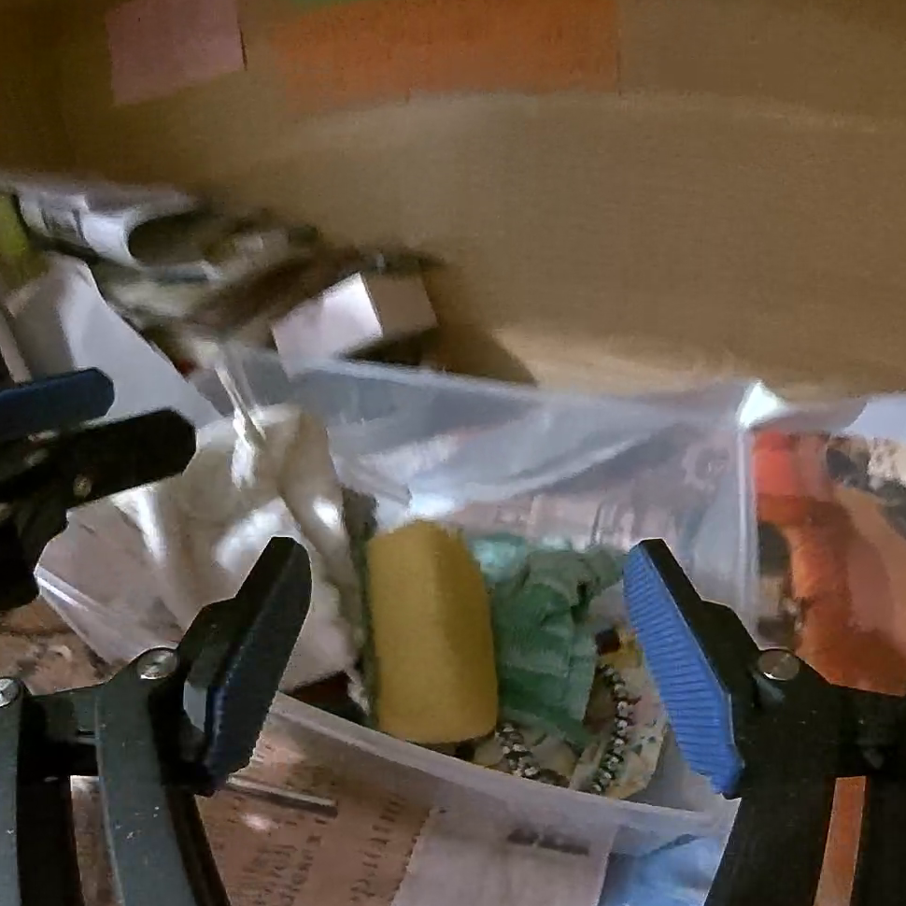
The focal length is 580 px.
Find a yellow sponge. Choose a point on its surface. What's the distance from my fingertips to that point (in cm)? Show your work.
Where the fingertips would meet: pixel (470, 567), depth ≈ 12.9 cm
Yellow sponge: pixel (425, 584), depth ≈ 15.7 cm
Ahead = object depth - fingertip depth = 15.7 - 12.9 = 2.8 cm
Right of the fingertips ≈ -1.2 cm
Down from the fingertips ≈ 1.3 cm
Total distance = √(ahead² + right² + down²) = √(2.8² + (-1.2)² + 1.3²) = 3.3 cm
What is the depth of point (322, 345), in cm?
31.4
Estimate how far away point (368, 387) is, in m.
0.285
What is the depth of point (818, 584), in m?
0.228
